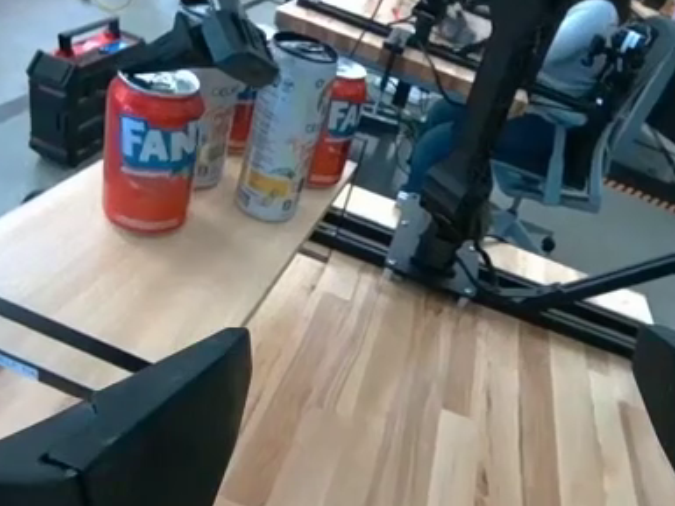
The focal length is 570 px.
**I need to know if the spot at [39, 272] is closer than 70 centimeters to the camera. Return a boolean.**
True

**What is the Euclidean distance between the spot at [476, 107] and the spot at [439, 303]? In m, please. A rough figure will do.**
0.26 meters.

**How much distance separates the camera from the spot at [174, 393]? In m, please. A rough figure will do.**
0.08 meters.

